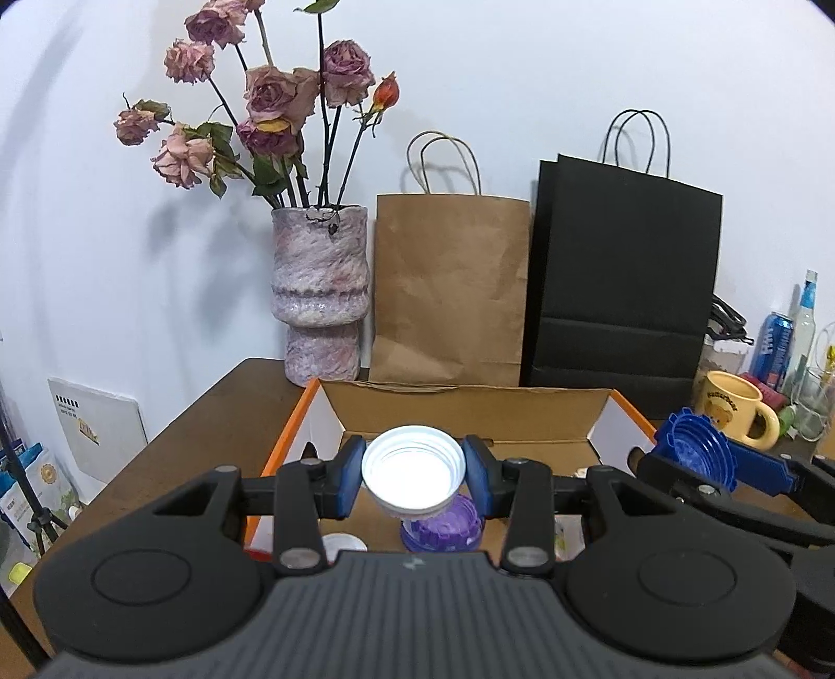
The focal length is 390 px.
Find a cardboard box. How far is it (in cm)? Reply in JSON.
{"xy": [569, 430], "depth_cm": 40.7}
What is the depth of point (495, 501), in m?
0.100
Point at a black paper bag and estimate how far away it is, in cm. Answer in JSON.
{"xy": [624, 246], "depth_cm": 40.9}
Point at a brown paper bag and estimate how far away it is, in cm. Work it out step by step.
Pixel: (450, 272)
Edges: (375, 255), (527, 263)
Size in pixels = √((527 − 375)² + (263 − 255)²) = 152 px
Real size ≈ 20.1 cm
Distance = focal length × real size ÷ size in pixels = 390 × 20.1 ÷ 152 = 51.6 cm
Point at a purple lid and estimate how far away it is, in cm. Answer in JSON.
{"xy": [456, 529], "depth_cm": 26.4}
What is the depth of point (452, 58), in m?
0.436
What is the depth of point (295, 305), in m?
0.452
